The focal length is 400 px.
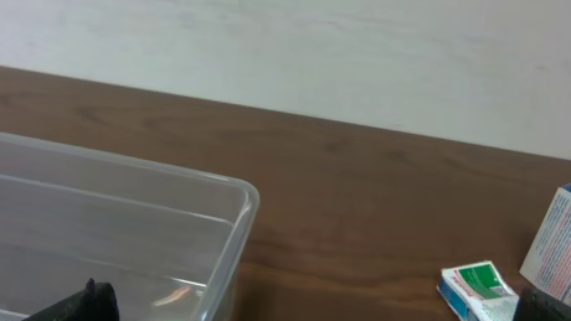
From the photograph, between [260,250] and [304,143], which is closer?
[260,250]

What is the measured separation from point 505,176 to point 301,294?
14.20 inches

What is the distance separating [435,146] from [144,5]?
17.83 inches

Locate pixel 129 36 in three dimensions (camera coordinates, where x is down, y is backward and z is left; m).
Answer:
(-0.177, -0.596, 0.221)

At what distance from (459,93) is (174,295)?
464 mm

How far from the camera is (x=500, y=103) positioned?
1.838ft

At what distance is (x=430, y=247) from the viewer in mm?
378

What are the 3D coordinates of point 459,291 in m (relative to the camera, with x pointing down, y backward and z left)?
(0.100, -0.295, -0.133)

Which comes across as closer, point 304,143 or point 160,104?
point 304,143

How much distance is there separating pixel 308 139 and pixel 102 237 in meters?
0.304

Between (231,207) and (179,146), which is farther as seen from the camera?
(179,146)

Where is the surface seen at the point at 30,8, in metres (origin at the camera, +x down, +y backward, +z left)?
(-0.219, -0.608, 0.365)

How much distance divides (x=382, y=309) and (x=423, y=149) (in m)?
0.312

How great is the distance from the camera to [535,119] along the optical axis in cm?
56.5

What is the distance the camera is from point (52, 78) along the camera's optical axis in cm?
62.7

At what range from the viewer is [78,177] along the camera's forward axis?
0.282 meters

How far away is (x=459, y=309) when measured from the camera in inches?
11.58

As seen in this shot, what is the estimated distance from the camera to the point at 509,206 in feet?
1.495

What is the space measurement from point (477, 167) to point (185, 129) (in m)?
0.393

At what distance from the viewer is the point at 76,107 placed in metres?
0.554

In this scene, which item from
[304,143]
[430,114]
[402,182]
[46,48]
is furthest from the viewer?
[46,48]

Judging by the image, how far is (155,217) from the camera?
28.8cm

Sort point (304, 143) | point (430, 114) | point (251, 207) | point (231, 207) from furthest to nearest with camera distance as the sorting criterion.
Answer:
point (430, 114), point (304, 143), point (231, 207), point (251, 207)
